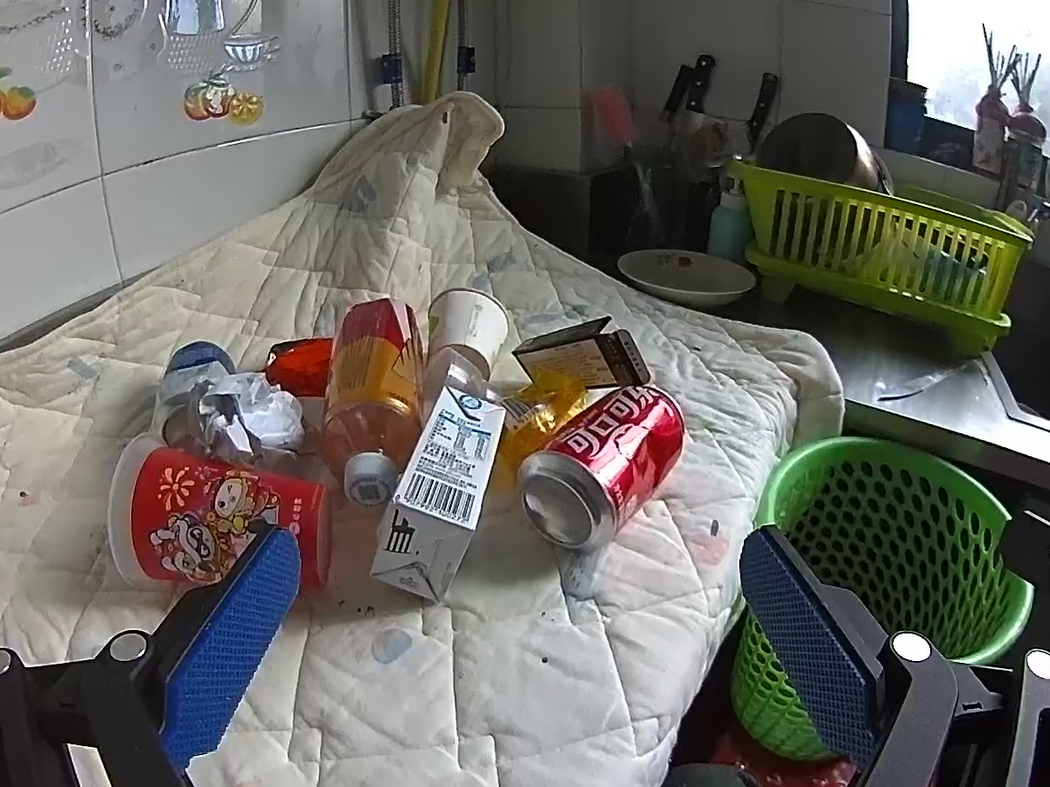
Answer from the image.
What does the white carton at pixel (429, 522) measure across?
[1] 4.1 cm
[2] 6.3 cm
1
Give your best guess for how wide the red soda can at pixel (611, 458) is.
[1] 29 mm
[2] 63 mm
2
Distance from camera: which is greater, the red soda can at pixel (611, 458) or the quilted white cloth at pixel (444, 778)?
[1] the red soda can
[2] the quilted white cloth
1
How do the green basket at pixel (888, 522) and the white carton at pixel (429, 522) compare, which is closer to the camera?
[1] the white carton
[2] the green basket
1
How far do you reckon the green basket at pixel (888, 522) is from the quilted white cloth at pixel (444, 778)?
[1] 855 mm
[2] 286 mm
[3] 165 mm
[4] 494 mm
4
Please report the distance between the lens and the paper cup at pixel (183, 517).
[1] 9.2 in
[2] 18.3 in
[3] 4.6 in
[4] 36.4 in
1
